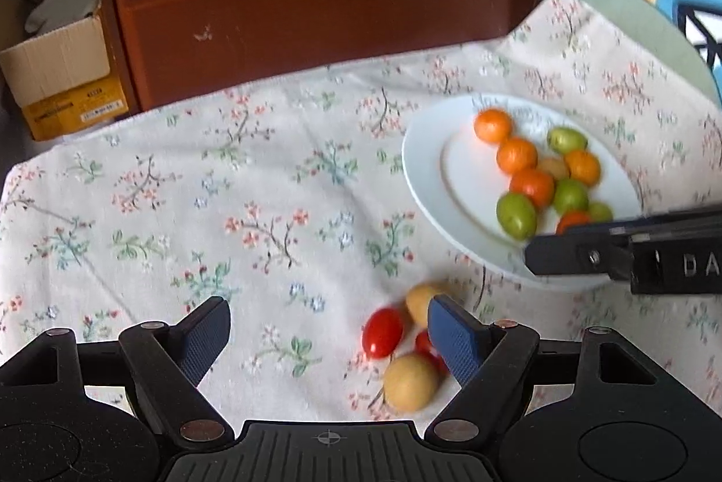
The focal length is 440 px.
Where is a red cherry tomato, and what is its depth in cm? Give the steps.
Pixel: (382, 331)
Edge pixels: (362, 332), (403, 332)
Apparent size = 403 - 362 = 41 px
Physical size ≈ 2.1 cm
Distance from the camera = focal length * physical size / apparent size = 440 * 2.1 / 41 = 22.5 cm
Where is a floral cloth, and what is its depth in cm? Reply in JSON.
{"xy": [263, 195], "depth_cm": 29.7}
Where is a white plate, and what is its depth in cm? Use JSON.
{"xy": [456, 182], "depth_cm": 30.6}
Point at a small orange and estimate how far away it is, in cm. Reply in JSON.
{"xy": [492, 124], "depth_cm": 32.6}
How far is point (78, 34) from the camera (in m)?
0.37
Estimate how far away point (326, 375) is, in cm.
21.5
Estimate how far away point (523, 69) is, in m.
0.42
